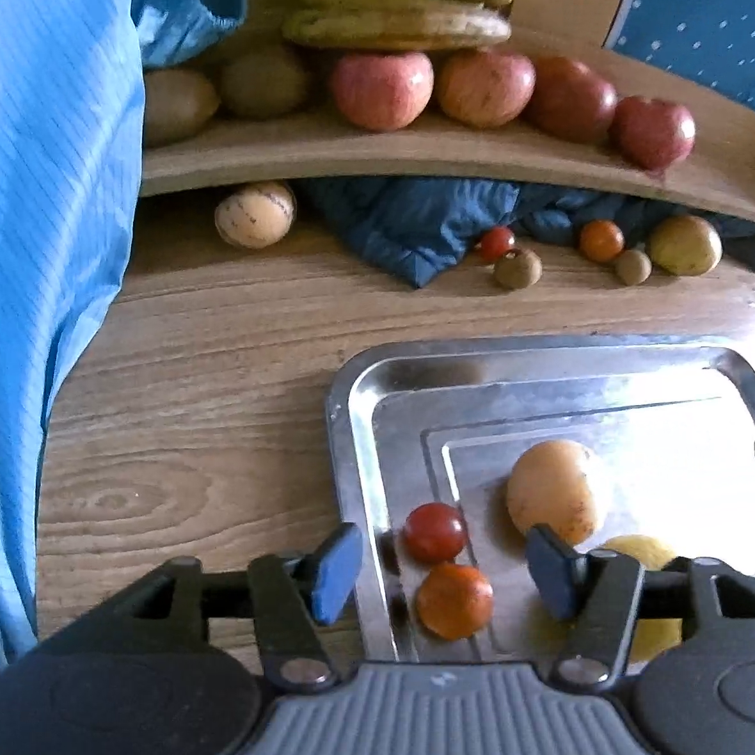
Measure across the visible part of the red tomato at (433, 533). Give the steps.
Physical size ≈ 2.6 cm
Edge pixels: (402, 544), (462, 524)
Size in pixels = √((462 - 402)² + (544 - 524)²) = 63 px
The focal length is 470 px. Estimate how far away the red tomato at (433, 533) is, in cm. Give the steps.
Distance = focal length · physical size / size in pixels = 470 · 2.6 / 63 = 19.4 cm
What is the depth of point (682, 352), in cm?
29.1
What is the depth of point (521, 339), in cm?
25.7
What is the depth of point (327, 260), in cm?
28.2
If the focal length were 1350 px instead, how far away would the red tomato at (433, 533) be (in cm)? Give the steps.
Distance = focal length · physical size / size in pixels = 1350 · 2.6 / 63 = 55.7 cm
